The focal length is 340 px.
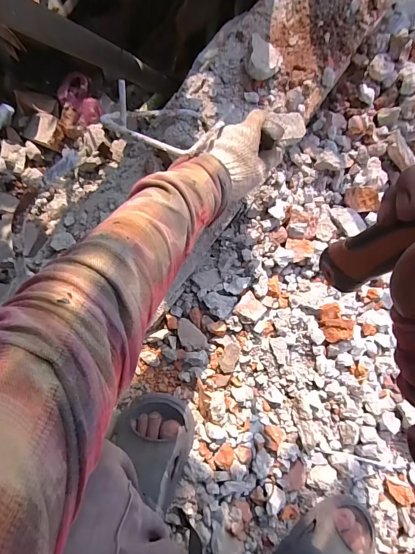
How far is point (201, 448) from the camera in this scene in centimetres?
49.7

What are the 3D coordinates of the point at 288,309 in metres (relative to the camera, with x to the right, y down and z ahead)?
(0.127, 0.051, 0.540)

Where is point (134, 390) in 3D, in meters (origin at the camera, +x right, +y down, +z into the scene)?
(-0.110, 0.169, 0.514)

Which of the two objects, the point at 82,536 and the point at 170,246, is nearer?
the point at 82,536

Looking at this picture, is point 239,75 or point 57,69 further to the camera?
point 57,69

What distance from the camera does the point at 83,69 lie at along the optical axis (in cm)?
106.8

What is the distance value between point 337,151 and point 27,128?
966mm

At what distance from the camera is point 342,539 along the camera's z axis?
1.605ft

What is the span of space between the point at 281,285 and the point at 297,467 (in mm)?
277

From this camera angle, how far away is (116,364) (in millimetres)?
197

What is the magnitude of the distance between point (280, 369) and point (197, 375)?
13.0cm

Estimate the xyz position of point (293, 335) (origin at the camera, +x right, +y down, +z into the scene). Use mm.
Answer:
(132, 91, 529)

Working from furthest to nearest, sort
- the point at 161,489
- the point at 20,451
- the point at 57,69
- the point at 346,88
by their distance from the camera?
the point at 57,69 → the point at 346,88 → the point at 161,489 → the point at 20,451

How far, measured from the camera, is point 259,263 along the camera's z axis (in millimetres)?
533

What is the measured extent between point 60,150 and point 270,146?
880 millimetres

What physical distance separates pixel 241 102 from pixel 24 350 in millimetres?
514

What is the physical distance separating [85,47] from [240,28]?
36.1cm

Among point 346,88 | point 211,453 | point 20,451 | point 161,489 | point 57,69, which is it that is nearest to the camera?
point 20,451

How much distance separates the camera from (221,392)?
0.517 m

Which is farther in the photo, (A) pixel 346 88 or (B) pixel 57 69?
(B) pixel 57 69

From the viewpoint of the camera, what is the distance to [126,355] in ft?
0.675

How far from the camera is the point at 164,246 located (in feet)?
0.847

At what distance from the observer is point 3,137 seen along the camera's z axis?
1062mm
